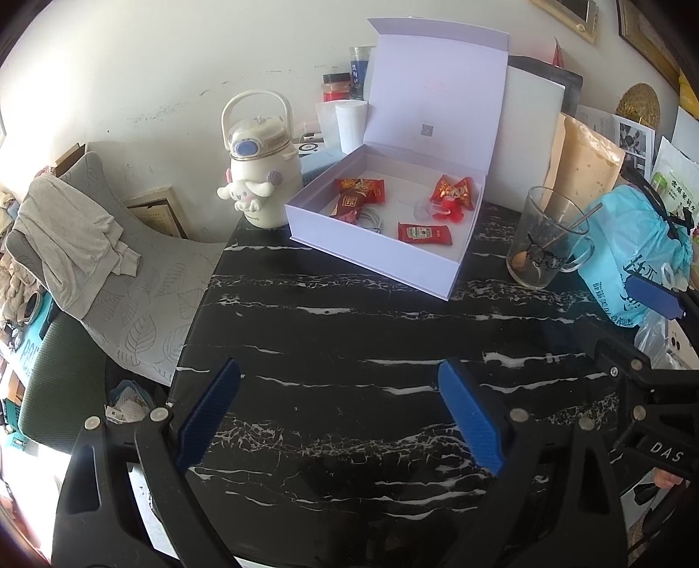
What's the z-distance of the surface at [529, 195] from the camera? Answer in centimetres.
About 22.8 cm.
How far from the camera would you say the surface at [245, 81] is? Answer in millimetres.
About 490 mm.
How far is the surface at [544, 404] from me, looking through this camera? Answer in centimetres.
About 19.2 cm.
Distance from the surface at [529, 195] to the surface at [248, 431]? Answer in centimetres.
About 37.1 cm.
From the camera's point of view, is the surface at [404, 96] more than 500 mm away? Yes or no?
No.
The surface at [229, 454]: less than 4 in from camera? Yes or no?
No.
